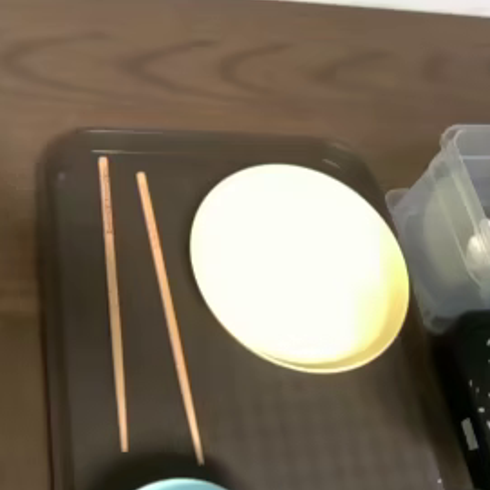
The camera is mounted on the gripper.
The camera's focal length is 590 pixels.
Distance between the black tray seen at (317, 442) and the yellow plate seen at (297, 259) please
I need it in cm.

That's roughly 15.0 cm.

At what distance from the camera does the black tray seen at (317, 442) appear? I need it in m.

The black tray seen at (317, 442) sits about 0.429 m away.

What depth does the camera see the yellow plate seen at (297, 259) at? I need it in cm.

Approximately 48.6 cm.

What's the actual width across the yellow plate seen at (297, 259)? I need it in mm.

Probably around 186 mm.

